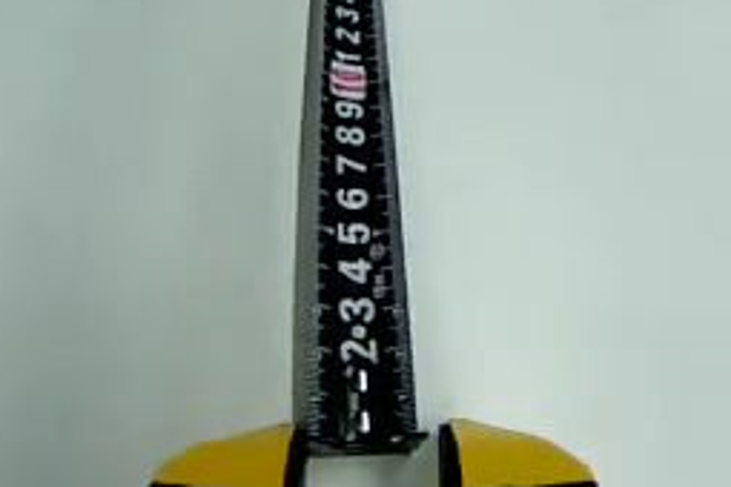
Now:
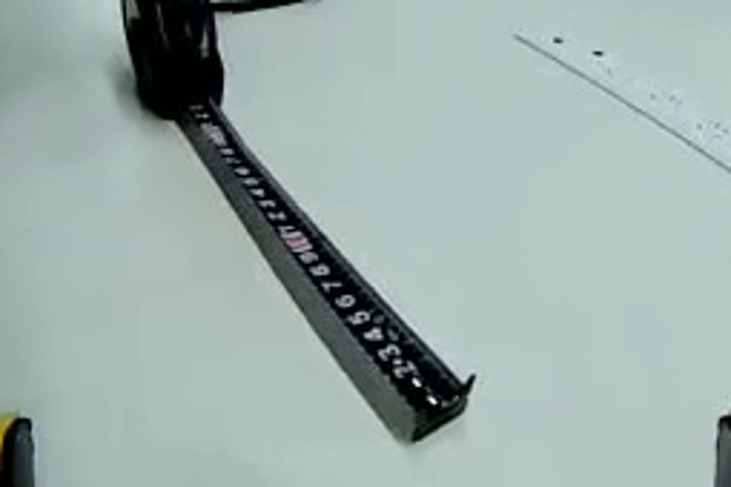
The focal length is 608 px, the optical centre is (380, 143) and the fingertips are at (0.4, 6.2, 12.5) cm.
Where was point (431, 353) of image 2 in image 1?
[405, 346]
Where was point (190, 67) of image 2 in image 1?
out of view
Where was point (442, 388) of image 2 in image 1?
[389, 411]
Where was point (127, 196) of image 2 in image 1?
out of view
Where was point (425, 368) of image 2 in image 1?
[387, 365]
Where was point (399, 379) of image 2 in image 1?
[341, 362]
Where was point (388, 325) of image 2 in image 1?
[384, 265]
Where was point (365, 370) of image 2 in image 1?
[307, 315]
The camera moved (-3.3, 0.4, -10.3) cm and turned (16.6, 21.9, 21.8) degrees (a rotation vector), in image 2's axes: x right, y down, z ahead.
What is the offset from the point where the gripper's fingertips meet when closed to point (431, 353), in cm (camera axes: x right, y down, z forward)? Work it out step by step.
In image 1: (405, 346)
Lens distortion: small
With the camera's turn undone = (405, 346) rotated by (-16.6, -21.9, -21.8) degrees = (284, 598)
Parallax in y = 598 - 353 = 245 px
Pixels from centre = 598 - 143 = 455 px
Depth = (focal length * move down - pixels from centre * move ahead) / parallax = (608 * 0.4 - 455 * (-10.3)) / 245 = (243.2 - (-4686.5)) / 245 = 4929.7 / 245 = 20.1 cm
Right of the camera: about 1.8 cm
Down from the camera: about 7.3 cm
Offset = (right, down, depth) - fingertips = (1.8, 7.3, 20.1) - (0.4, 6.2, 12.5) = (1.4, 1.1, 7.6) cm
Between the fingers? no
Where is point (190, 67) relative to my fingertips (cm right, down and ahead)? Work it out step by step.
In image 1: out of view, so can't triangulate
Depth: about 33.8 cm
Right of the camera: about -11.0 cm
Down from the camera: about -4.4 cm
Offset = (right, down, depth) - fingertips = (-11.0, -4.4, 33.8) - (0.4, 6.2, 12.5) = (-11.4, -10.6, 21.3) cm
Between the fingers? no
